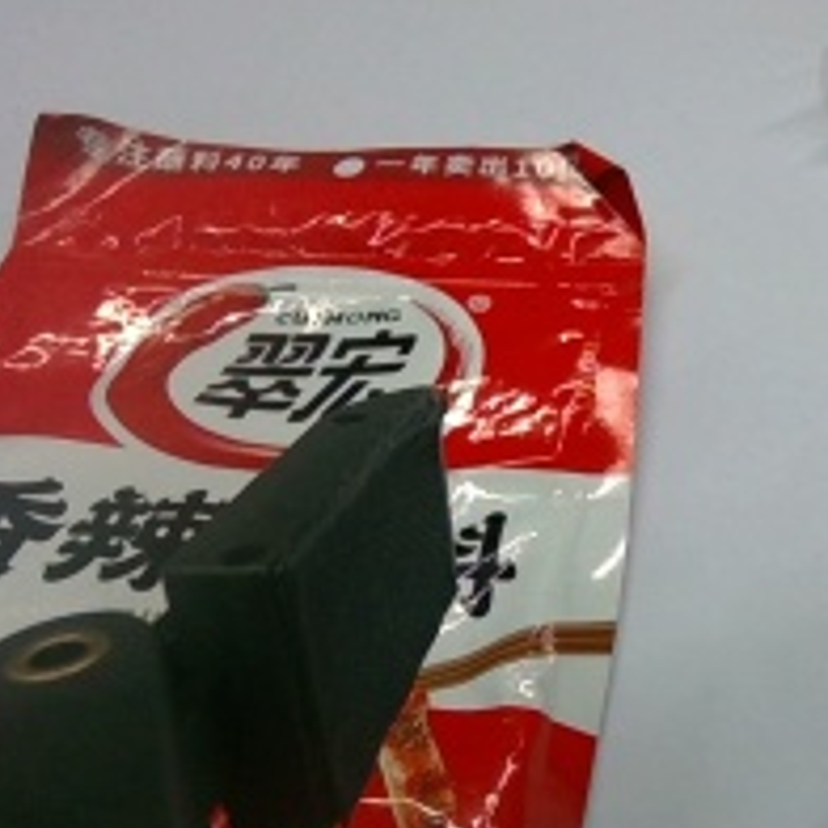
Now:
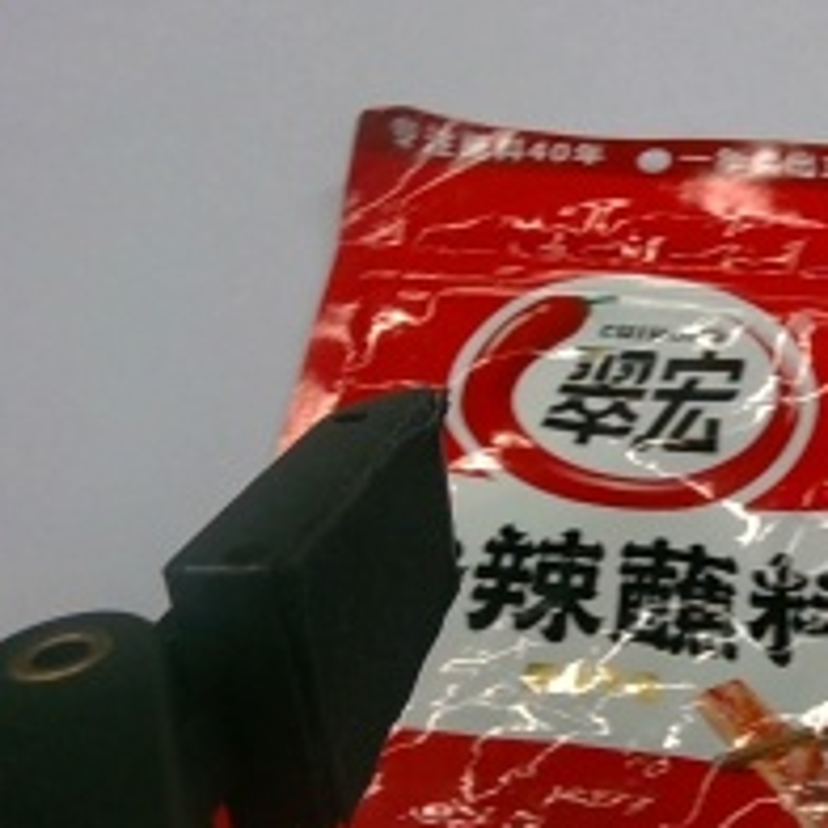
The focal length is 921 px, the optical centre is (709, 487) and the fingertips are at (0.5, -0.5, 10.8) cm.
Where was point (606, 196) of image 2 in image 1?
[296, 199]
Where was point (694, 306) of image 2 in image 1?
[374, 292]
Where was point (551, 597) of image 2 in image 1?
[150, 550]
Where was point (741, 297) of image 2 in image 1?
[422, 284]
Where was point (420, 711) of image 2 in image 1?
out of view
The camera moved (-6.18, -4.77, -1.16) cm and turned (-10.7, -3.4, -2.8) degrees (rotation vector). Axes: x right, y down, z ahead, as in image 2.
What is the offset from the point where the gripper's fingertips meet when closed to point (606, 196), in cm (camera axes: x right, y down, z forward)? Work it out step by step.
Match in image 1: (296, 199)
Lens distortion: small
Corrected for the turn = (296, 199) rotated by (10.7, 3.4, 2.8) degrees = (349, -14)
Parallax in x = 349 − 606 = -257 px
Pixels from centre = 349 − 709 = -360 px
Depth = (focal length × move right − pixels from centre × move ahead) / parallax = (921 × (-6.18) − (-360) × (-1.16)) / (-257) = (-5691.78 − 417.6) / (-257) = -6109.38 / (-257) = 23.8 cm
Right of the camera = (x − centre x) × depth / focal length = (606 − 709) × 23.8 / 921 = -2.7 cm
Down from the camera = (y − centre y) × depth / focal length = (196 − 487) × 23.8 / 921 = -7.5 cm
From the fingertips = (right, down, depth) − fingertips = (-2.7, -7.5, 23.8) − (0.5, -0.5, 10.8) = (-3.2, -7.0, 13.0) cm
Would the fingertips close on that exact spot? no
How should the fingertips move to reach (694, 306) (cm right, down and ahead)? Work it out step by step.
Match in image 1: (374, 292)
Lens distortion: small
Corrected for the turn = (374, 292) rotated by (10.7, 3.4, 2.8) degrees = (431, 93)
Parallax in x = 431 − 694 = -263 px
Pixels from centre = 431 − 709 = -278 px
Depth = (focal length × move right − pixels from centre × move ahead) / parallax = (921 × (-6.18) − (-278) × (-1.16)) / (-263) = (-5691.78 − 322.48) / (-263) = -6014.26 / (-263) = 22.9 cm
Right of the camera = (x − centre x) × depth / focal length = (694 − 709) × 22.9 / 921 = -0.4 cm
Down from the camera = (y − centre y) × depth / focal length = (306 − 487) × 22.9 / 921 = -4.5 cm
From the fingertips = (right, down, depth) − fingertips = (-0.4, -4.5, 22.9) − (0.5, -0.5, 10.8) = (-0.9, -4.0, 12.1) cm
Would the fingertips close on that exact spot? no
